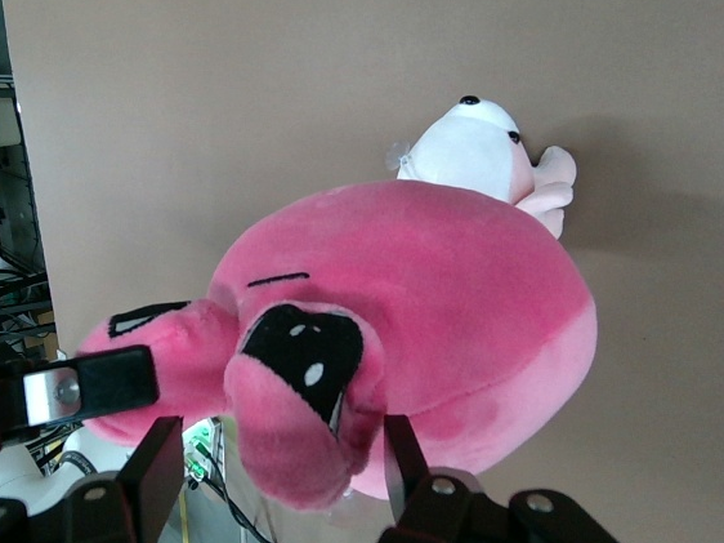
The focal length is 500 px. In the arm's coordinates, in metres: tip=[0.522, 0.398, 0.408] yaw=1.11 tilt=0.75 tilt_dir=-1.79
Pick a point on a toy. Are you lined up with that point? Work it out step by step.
Toy: at (424, 302)
Going straight down, the gripper lands at: (282, 435)
Offset right in the picture ≈ 0.018 m
Offset up in the picture ≈ 0.033 m
Picture right, in the arm's axes = (cos(yaw), sin(yaw)) = (cos(1.11), sin(1.11)) = (0.445, 0.896)
Picture up, in the arm's axes = (-sin(yaw), cos(yaw)) = (-0.896, 0.445)
Move = offset right · picture right + offset up · picture up = 0.018 · (0.445, 0.896) + 0.033 · (-0.896, 0.445) = (-0.022, 0.031) m
New position = tip + move = (0.522, 0.398) + (-0.022, 0.031) = (0.500, 0.429) m
Length of the move = √((-0.022)² + 0.031²) = 0.038 m
Lined up (within 0.02 m)? 0.038 ≥ 0.02, so no
